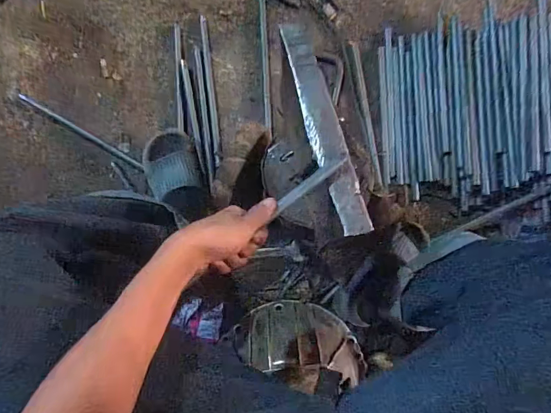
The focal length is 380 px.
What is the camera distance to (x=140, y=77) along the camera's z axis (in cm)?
87.2

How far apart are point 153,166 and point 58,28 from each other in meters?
0.391

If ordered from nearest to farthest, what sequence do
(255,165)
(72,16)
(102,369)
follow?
1. (102,369)
2. (255,165)
3. (72,16)

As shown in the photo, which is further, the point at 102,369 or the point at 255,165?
the point at 255,165

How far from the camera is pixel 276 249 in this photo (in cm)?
83.2

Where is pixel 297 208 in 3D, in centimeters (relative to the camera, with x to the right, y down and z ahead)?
(4.9, 0.7, 83.0)

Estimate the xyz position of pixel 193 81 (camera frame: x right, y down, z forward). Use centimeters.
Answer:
(-17.8, -26.7, 85.8)

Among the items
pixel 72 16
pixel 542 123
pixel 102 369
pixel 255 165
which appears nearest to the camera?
pixel 102 369

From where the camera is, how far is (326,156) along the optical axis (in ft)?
1.660

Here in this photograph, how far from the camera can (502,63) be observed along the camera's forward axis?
84.5 centimetres

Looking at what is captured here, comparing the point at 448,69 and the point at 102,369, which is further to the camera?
the point at 448,69

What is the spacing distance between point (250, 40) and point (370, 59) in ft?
0.899

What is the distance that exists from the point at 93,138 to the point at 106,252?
425 mm

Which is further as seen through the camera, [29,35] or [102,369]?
[29,35]

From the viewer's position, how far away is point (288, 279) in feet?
2.722

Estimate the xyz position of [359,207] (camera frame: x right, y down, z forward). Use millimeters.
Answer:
(110, 2, 497)

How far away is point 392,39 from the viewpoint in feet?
2.942

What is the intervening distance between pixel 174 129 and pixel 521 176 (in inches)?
29.53

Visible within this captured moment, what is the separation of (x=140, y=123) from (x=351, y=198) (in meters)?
0.559

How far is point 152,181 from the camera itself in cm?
79.2

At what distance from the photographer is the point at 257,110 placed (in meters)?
0.865

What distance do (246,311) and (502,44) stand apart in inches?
31.61

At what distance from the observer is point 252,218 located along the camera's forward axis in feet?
1.421
